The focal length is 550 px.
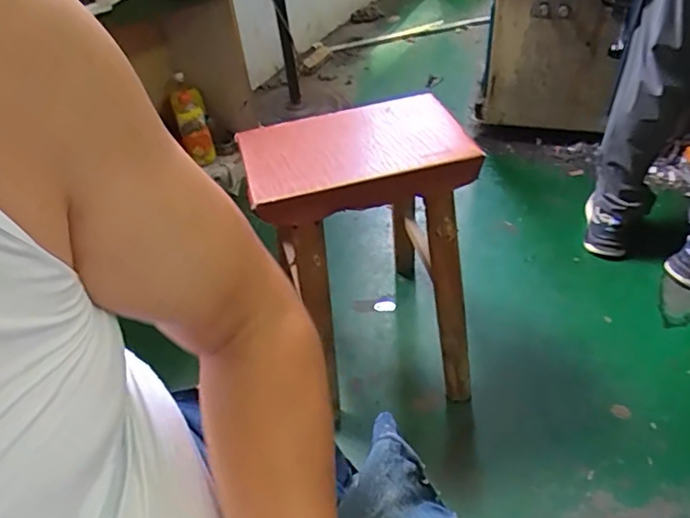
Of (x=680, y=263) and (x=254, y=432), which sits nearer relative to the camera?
(x=254, y=432)

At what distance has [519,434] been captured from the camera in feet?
3.568

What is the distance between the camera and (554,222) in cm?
148.7

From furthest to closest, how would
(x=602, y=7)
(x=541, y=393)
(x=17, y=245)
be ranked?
(x=602, y=7), (x=541, y=393), (x=17, y=245)

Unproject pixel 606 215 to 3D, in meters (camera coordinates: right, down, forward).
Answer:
(0.644, -0.107, 1.365)

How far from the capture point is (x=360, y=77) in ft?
7.707

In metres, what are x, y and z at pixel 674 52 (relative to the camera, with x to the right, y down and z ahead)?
(0.681, -0.427, 1.144)

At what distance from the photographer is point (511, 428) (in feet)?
3.607

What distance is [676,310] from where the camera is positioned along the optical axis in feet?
4.143

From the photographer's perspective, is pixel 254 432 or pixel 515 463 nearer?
pixel 254 432

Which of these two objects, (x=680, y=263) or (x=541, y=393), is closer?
(x=541, y=393)

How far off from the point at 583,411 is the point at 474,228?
1.931 feet

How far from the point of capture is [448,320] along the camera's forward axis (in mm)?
1054

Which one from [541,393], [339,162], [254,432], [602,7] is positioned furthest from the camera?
[602,7]

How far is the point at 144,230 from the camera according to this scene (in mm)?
266

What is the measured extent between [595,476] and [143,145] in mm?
1032

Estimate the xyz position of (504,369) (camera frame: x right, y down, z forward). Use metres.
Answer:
(0.346, 0.241, 1.201)

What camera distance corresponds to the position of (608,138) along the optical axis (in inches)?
50.10

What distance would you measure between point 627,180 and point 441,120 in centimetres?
58.3

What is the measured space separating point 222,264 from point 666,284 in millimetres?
1284

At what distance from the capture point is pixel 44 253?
0.732 feet

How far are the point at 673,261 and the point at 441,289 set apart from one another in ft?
2.177

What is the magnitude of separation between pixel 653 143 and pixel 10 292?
1.296 m
